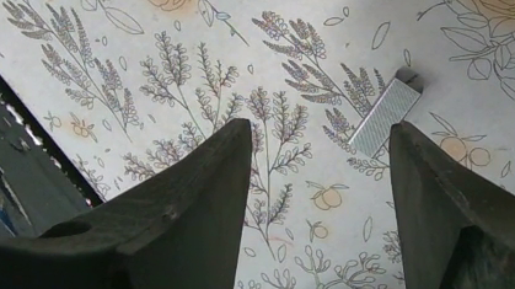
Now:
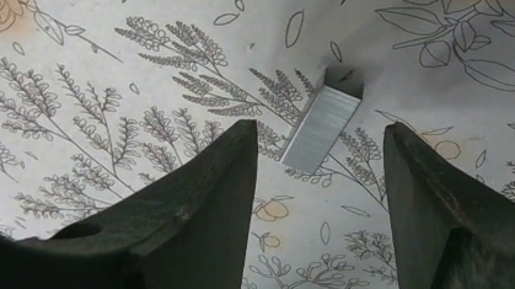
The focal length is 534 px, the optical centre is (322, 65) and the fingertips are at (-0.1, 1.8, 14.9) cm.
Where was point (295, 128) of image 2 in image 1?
[363, 120]
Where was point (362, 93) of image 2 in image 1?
[420, 95]
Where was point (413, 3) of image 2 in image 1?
[468, 25]
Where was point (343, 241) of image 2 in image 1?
[381, 240]
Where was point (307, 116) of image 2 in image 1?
[374, 110]
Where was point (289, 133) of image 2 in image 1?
[358, 124]
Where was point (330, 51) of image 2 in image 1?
[402, 56]
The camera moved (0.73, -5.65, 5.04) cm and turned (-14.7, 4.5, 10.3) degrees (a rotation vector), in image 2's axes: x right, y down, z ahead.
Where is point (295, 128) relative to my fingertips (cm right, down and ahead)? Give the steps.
Match in image 1: (363, 120)
Lens distortion: small
Corrected for the turn = (363, 120) rotated by (14.7, -4.5, -10.3) degrees = (318, -22)
Shift in y = -22 − 128 = -150 px
Pixels from centre = -22 − 65 = -87 px
Depth = (focal length × move down − pixels from centre × move ahead) ÷ shift = (534 × (-5.65) − (-87) × 5.04) ÷ (-150) = (-3017.1 − (-438.48)) ÷ (-150) = -2578.62 ÷ (-150) = 17.2 cm
Right of the camera = (x − centre x) × depth ÷ focal length = (295 − 322) × 17.2 ÷ 534 = -0.9 cm
Down from the camera = (y − centre y) × depth ÷ focal length = (128 − 65) × 17.2 ÷ 534 = 2.0 cm
From the fingertips = (right, down, depth) − fingertips = (-0.9, 2.0, 17.2) − (-0.1, 1.8, 14.9) = (-0.8, 0.2, 2.3) cm
Between the fingers? no
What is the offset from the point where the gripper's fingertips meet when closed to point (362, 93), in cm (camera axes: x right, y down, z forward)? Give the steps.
Match in image 1: (420, 95)
Lens distortion: small
Corrected for the turn = (420, 95) rotated by (14.7, -4.5, -10.3) degrees = (370, -57)
Shift in y = -57 − 93 = -150 px
Pixels from centre = -57 − 65 = -122 px
Depth = (focal length × move down − pixels from centre × move ahead) ÷ shift = (534 × (-5.65) − (-122) × 5.04) ÷ (-150) = (-3017.1 − (-614.88)) ÷ (-150) = -2402.22 ÷ (-150) = 16.0 cm
Right of the camera = (x − centre x) × depth ÷ focal length = (362 − 322) × 16.0 ÷ 534 = 1.2 cm
Down from the camera = (y − centre y) × depth ÷ focal length = (93 − 65) × 16.0 ÷ 534 = 0.8 cm
From the fingertips = (right, down, depth) − fingertips = (1.2, 0.8, 16.0) − (-0.1, 1.8, 14.9) = (1.3, -1.0, 1.1) cm
Between the fingers? maybe
